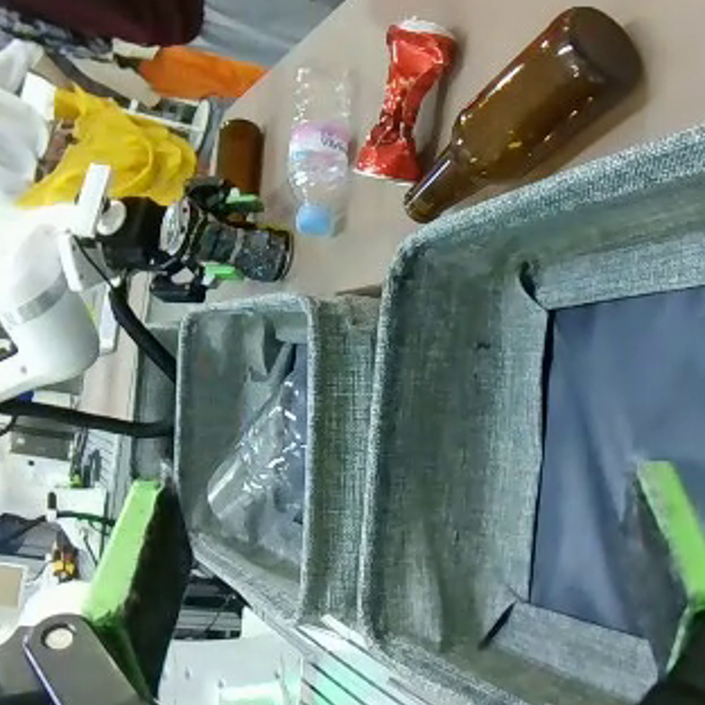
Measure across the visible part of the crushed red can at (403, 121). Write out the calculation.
Actual size ≈ 11.9 cm
Endpoints: (389, 180), (427, 24)
Size in the image = √((427 - 389)² + (180 - 24)²) = 161 px
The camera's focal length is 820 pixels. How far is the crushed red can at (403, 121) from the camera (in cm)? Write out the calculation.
Distance = focal length · actual size / size in the image = 820 · 11.9 / 161 = 60.6 cm
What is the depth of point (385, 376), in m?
0.43
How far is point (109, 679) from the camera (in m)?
0.09
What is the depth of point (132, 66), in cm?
274.4
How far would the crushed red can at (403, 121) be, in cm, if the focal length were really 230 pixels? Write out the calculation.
Distance = focal length · actual size / size in the image = 230 · 11.9 / 161 = 17.0 cm
